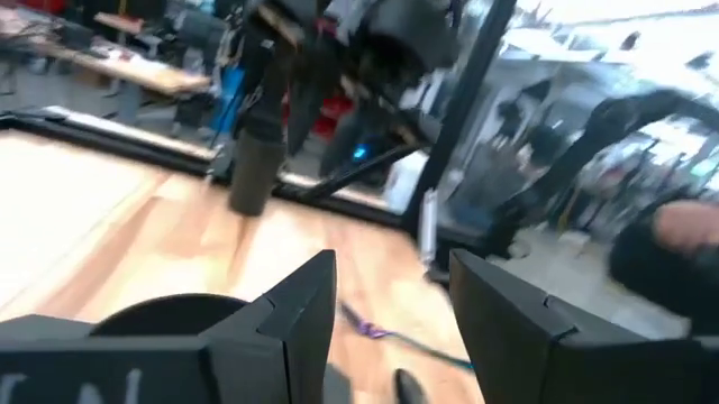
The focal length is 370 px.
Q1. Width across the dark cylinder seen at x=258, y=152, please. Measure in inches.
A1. About 2.5 inches, judging by the image.

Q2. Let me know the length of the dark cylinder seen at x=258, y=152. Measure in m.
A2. Maybe 0.131 meters.

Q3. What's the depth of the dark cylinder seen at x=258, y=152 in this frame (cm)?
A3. The dark cylinder seen at x=258, y=152 sits about 57.3 centimeters away.

